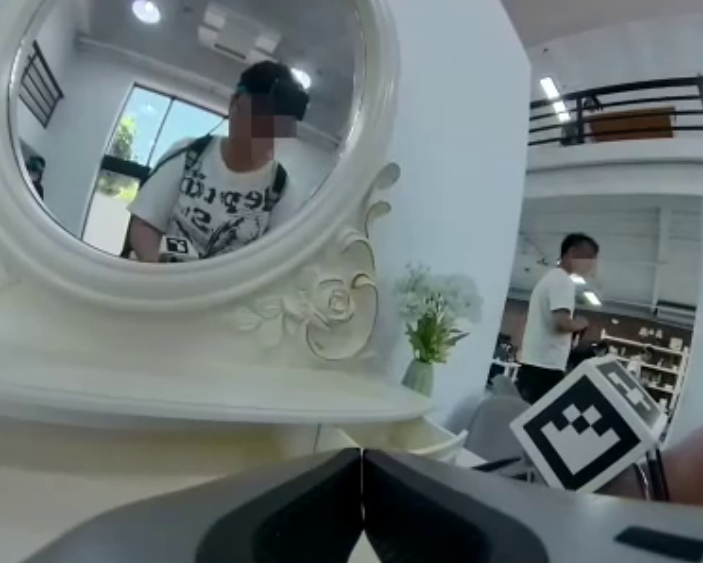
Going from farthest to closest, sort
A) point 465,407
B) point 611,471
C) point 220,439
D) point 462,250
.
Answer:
point 465,407, point 462,250, point 220,439, point 611,471

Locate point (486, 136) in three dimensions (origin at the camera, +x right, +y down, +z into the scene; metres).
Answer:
(0.341, -0.379, 0.660)

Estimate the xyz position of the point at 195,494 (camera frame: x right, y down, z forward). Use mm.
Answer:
(-45, 59, 63)

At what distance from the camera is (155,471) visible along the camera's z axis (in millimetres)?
216

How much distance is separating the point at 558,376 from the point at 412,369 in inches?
60.33

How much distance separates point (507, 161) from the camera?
2.464 ft

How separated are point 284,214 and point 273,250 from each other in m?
0.049

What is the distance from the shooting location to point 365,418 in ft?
0.891

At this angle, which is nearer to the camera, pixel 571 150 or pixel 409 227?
pixel 409 227

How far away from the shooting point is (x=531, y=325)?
60.34 inches

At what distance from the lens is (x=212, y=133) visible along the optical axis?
0.309 m

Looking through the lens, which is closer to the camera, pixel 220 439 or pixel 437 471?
pixel 437 471

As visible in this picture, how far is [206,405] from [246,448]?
0.110 metres

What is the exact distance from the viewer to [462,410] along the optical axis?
732 mm

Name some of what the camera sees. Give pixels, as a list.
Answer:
- oval mirror [189,93]

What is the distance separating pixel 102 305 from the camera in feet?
0.763

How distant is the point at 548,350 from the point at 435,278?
1.516 metres

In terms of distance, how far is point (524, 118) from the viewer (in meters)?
0.839
